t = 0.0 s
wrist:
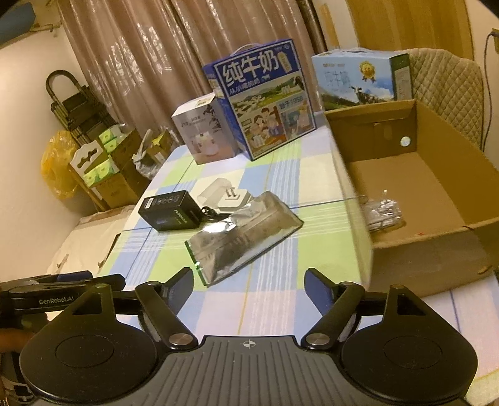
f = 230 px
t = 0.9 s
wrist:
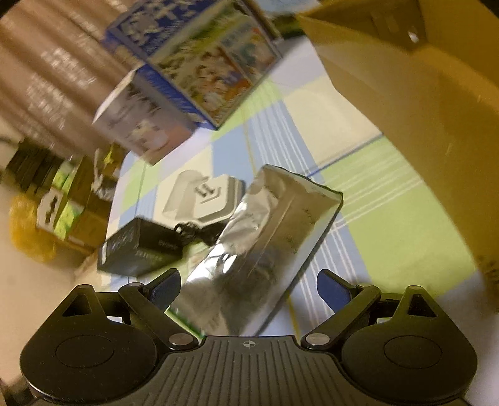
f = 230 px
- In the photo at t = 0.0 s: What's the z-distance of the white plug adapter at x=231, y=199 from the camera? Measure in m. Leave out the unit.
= 0.478
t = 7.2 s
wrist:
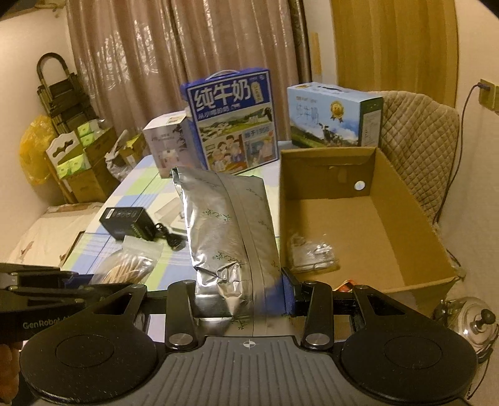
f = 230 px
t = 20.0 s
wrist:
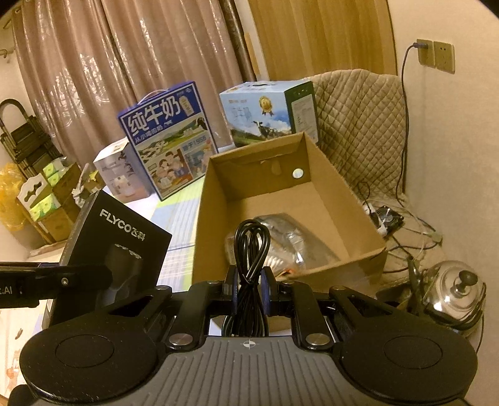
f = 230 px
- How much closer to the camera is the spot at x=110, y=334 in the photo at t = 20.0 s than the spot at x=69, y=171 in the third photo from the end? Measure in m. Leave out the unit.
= 1.059
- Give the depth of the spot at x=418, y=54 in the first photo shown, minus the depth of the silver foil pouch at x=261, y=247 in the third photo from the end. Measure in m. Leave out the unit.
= 0.261
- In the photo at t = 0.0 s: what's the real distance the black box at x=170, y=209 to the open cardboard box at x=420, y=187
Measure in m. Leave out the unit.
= 0.500
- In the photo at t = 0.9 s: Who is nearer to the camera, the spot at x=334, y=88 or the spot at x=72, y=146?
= spot at x=334, y=88
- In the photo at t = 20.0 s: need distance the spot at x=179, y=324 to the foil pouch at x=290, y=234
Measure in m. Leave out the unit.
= 0.304
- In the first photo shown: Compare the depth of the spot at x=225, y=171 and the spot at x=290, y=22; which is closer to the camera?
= spot at x=225, y=171
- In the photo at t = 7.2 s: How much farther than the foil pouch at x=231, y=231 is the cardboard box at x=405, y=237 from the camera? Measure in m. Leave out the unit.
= 0.200
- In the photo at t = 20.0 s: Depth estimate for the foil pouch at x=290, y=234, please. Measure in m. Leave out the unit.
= 0.355
